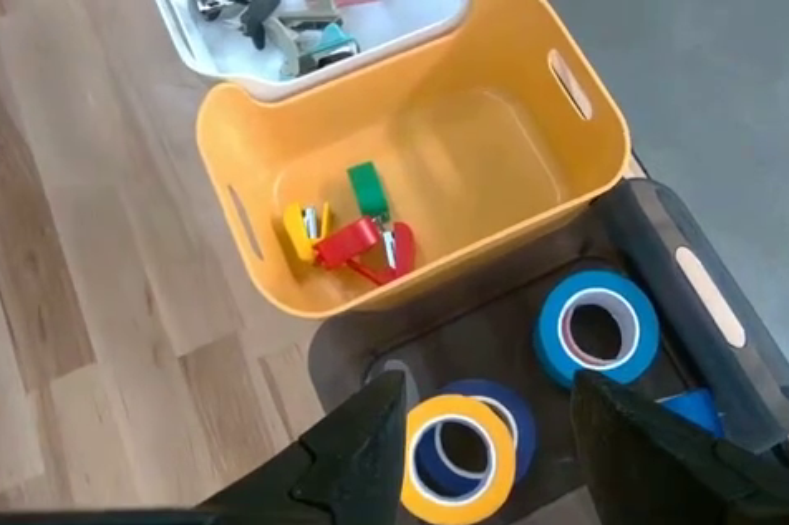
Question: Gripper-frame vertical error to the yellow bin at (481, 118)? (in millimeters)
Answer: Up 41mm

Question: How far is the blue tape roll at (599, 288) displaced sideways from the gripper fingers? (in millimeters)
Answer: Right 69mm

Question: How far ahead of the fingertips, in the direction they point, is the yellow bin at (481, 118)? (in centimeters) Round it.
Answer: 28cm

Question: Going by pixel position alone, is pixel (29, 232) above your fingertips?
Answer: Yes

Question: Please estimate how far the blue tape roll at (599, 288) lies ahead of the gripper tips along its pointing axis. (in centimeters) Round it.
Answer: 17cm

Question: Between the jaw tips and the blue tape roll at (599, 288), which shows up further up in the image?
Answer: The blue tape roll at (599, 288)

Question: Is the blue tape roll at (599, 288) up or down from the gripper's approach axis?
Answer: Down

